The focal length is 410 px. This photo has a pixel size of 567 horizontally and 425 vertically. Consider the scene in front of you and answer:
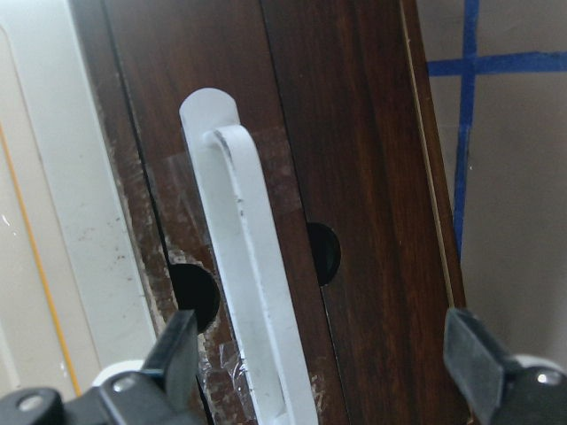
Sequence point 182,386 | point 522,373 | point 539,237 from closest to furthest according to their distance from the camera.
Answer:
point 522,373 → point 182,386 → point 539,237

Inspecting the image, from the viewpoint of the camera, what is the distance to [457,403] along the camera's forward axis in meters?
0.294

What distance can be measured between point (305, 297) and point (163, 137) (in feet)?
0.386

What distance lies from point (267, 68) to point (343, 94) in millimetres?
50

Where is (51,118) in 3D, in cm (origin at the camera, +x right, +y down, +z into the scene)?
(-10.7, -4.2, 18.6)

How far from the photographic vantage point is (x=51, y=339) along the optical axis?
0.188 m

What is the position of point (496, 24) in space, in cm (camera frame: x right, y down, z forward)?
(11.4, -10.4, 22.9)

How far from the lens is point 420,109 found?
0.274 meters

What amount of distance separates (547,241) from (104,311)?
0.791 feet

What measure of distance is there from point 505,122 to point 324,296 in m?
0.146

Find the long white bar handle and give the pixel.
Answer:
[253, 292]

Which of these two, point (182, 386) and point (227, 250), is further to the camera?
point (227, 250)

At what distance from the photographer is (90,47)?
189 mm

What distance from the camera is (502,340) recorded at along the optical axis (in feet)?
0.929

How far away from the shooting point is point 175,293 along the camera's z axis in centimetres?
20.8

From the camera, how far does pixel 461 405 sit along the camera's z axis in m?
0.295

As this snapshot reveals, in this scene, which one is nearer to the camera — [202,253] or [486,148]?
[202,253]

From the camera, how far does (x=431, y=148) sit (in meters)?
0.279
